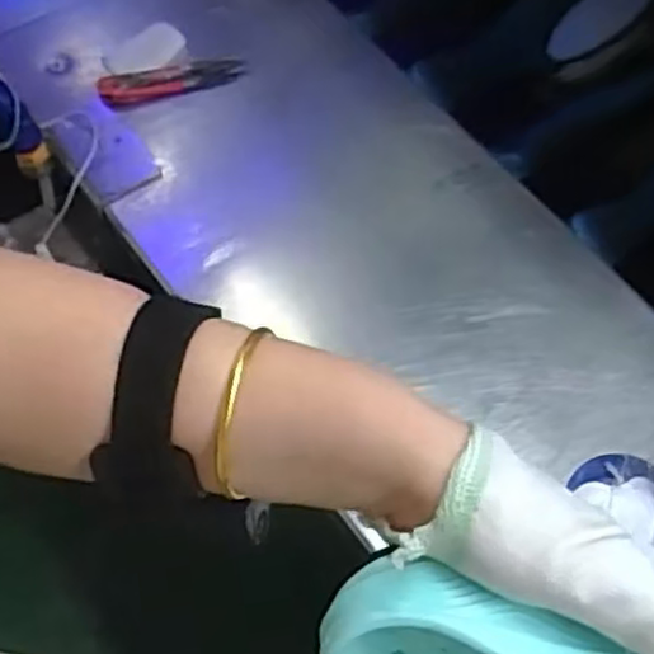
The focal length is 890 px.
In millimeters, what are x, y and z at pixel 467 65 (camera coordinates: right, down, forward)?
(117, -213, 754)

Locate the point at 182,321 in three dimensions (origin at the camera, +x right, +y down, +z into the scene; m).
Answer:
(-0.050, -0.001, 0.316)

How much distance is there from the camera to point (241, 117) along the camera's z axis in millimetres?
662

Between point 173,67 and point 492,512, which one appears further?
point 173,67

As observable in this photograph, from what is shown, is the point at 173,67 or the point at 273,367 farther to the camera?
the point at 173,67

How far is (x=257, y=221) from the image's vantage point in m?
0.614

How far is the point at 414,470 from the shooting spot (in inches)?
11.10

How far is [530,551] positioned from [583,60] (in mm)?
544

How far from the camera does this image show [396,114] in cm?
64.7

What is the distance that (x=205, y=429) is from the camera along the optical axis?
304 mm

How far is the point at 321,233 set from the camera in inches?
23.69

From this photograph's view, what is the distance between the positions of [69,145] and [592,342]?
1.250ft

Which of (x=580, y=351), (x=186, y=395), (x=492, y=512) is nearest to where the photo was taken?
(x=492, y=512)

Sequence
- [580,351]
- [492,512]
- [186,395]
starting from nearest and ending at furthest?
[492,512], [186,395], [580,351]

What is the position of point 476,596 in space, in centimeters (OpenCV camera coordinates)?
(4.8, 8.7, 27.9)

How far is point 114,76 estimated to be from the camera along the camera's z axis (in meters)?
0.682

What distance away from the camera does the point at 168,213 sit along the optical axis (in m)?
0.623

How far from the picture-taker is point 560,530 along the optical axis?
27.0 centimetres

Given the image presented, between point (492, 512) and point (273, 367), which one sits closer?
point (492, 512)

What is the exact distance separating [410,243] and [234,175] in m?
0.135

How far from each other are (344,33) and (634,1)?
0.228 m

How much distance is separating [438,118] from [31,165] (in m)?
0.285
